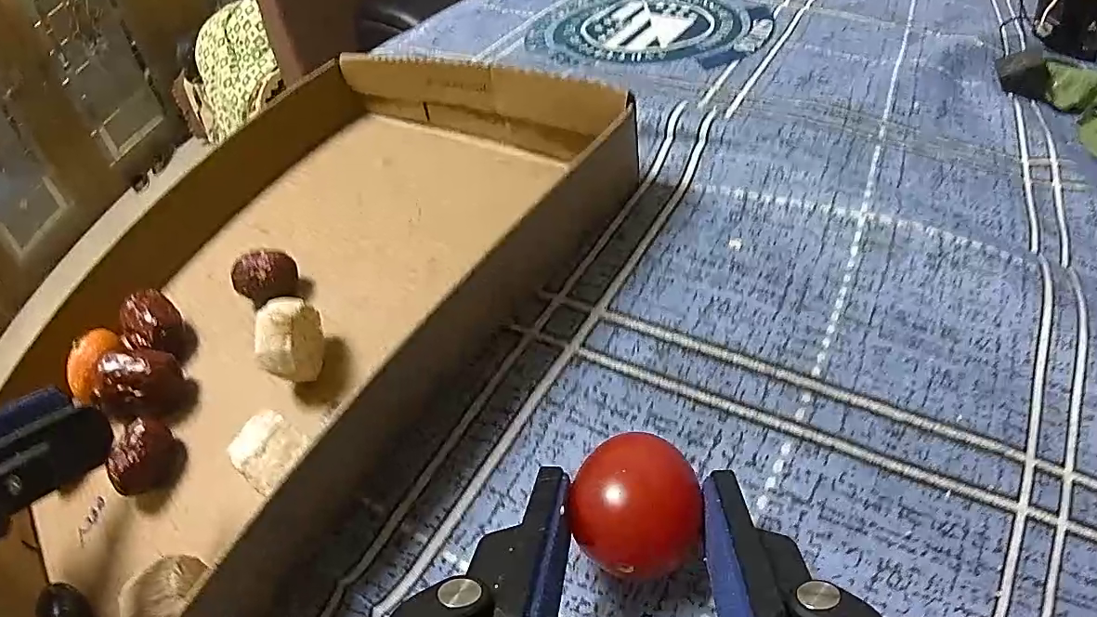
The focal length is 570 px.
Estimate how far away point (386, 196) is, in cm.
23.1
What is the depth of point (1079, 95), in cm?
23.0
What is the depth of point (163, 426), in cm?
15.1
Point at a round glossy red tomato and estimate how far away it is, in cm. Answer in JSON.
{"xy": [636, 493], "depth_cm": 11.0}
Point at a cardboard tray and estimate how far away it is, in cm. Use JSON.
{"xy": [424, 191], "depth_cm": 23.0}
